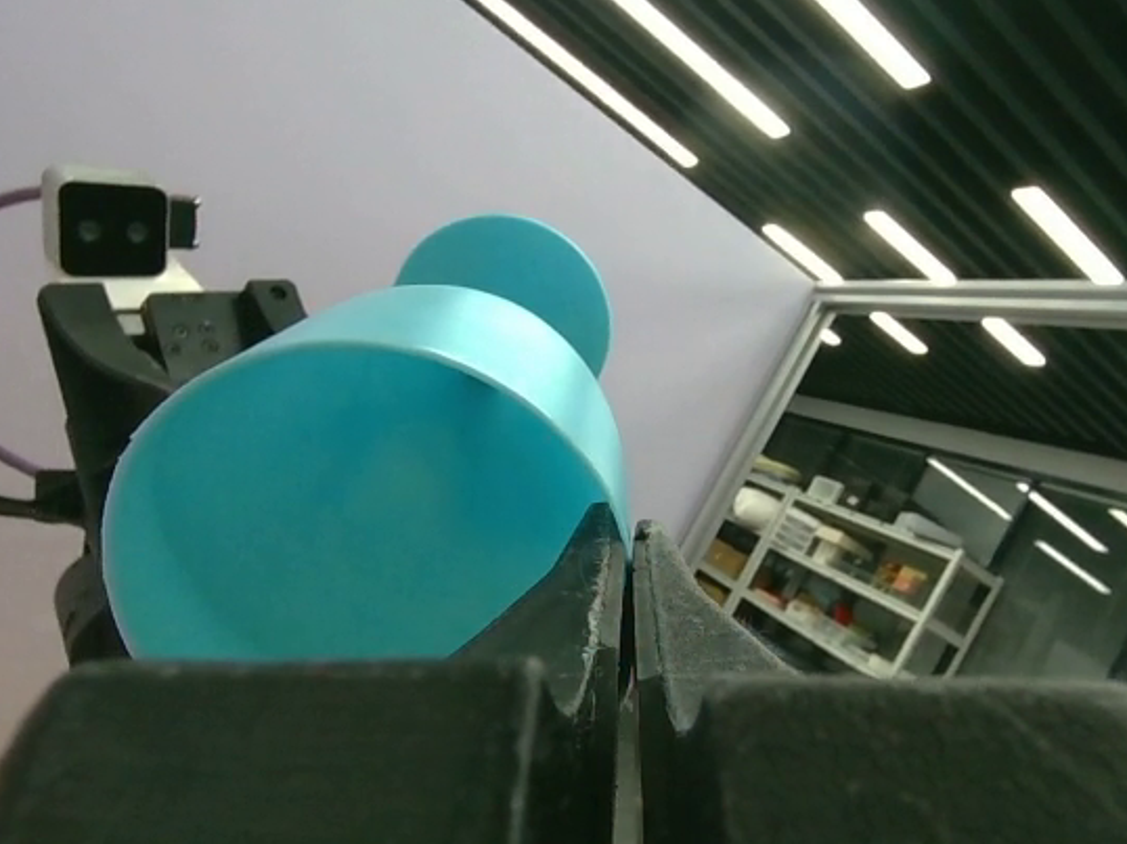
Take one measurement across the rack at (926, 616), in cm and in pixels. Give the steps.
Physical size ≈ 137.2 cm
Edge pixels: (753, 552), (974, 636)
Size in pixels = √((974 - 753)² + (636 - 552)²) = 236 px
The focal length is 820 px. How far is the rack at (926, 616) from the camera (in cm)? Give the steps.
Distance = focal length × physical size / size in pixels = 820 × 137.2 / 236 = 476.7 cm
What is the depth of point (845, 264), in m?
3.958
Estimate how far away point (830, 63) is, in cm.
261.2
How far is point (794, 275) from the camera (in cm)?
100.9
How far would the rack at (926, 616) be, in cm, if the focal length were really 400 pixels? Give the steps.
Distance = focal length × physical size / size in pixels = 400 × 137.2 / 236 = 232.5 cm
